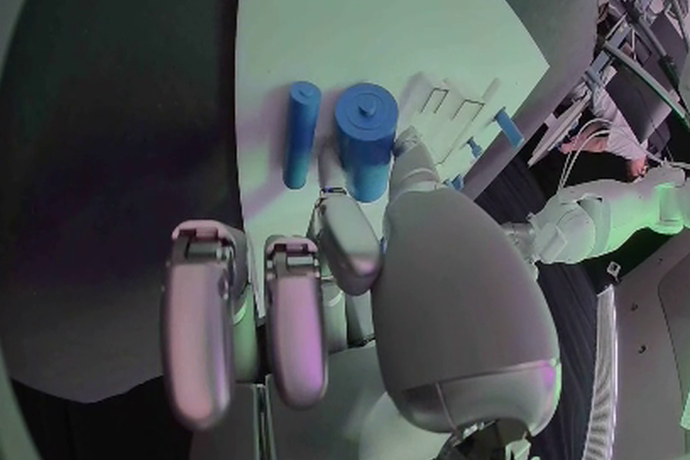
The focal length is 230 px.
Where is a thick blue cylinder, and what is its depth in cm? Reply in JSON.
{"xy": [366, 137], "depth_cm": 10.8}
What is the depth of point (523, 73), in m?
0.23
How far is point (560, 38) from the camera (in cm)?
22.9
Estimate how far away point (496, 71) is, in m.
0.19
